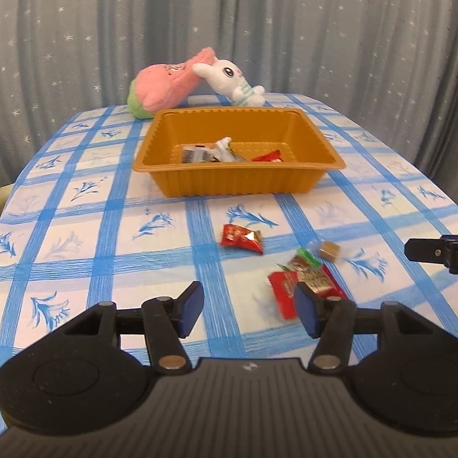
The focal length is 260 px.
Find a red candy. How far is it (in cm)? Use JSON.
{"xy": [242, 239], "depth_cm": 27.7}
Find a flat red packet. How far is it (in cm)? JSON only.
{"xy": [282, 294], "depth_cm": 22.8}
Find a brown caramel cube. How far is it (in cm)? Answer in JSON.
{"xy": [329, 251], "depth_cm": 27.8}
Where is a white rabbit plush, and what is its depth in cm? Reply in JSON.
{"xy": [229, 79], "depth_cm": 53.8}
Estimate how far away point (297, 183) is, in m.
0.354
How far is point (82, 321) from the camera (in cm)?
7.4
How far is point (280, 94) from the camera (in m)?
0.820
